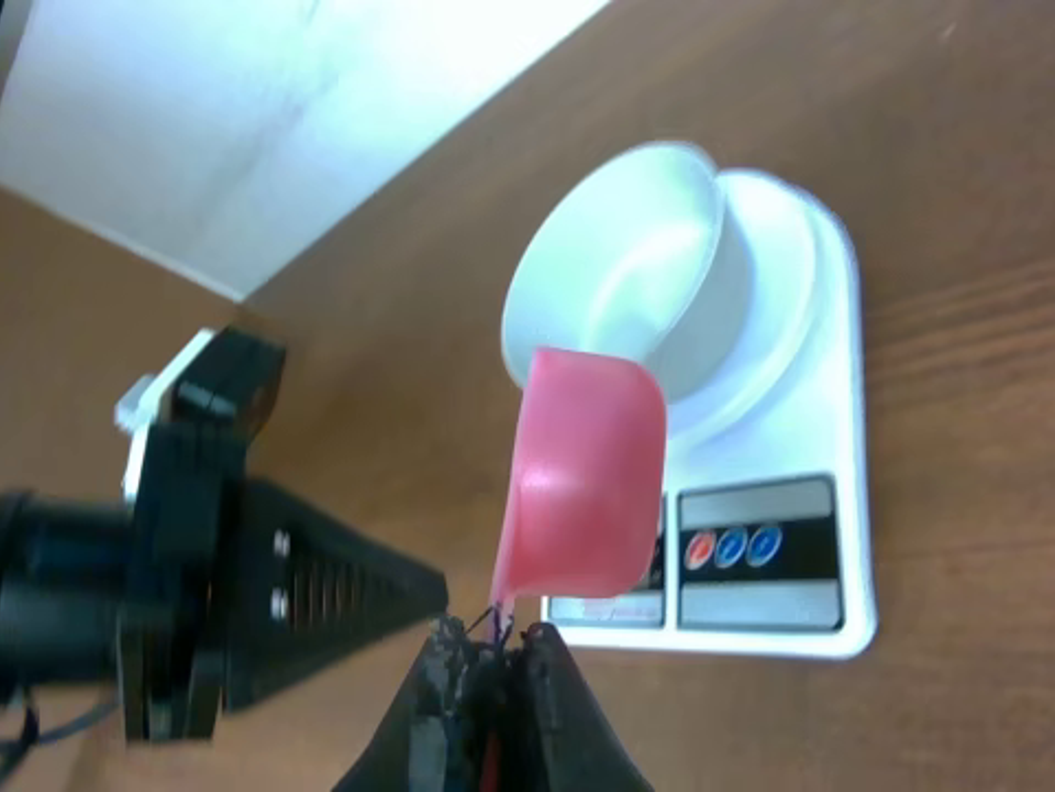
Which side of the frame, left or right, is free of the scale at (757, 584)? left
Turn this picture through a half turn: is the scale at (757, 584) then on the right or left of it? left
